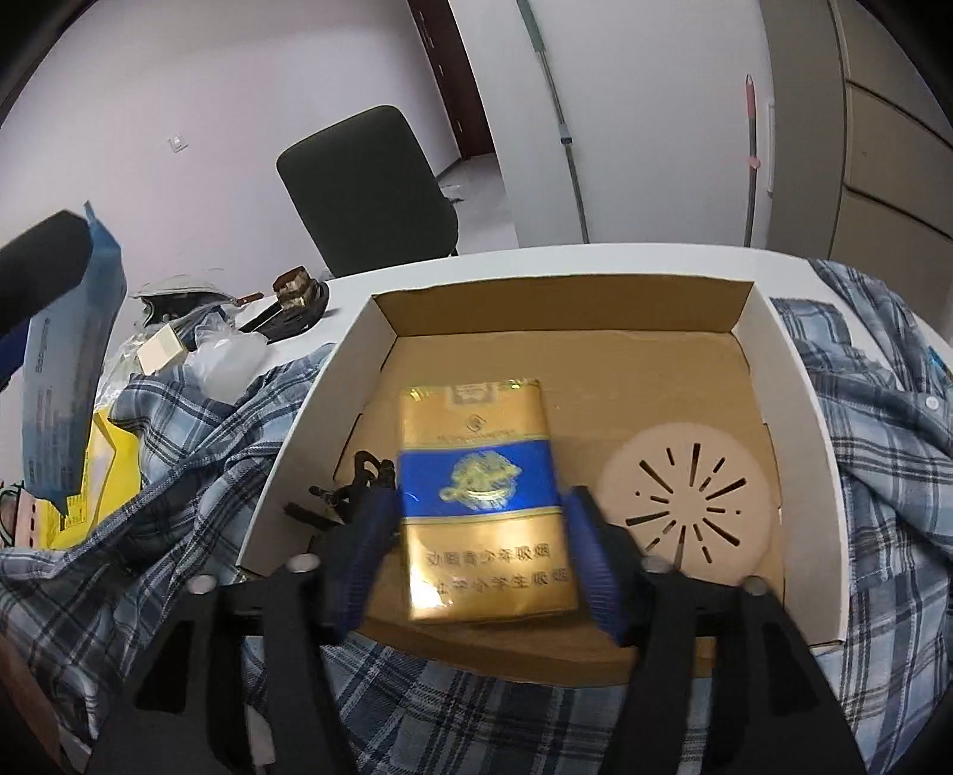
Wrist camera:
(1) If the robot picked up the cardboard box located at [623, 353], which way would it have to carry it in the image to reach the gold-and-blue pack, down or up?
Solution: down
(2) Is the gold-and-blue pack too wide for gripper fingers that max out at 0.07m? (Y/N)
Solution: N
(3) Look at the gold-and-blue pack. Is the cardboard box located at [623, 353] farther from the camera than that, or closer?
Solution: farther
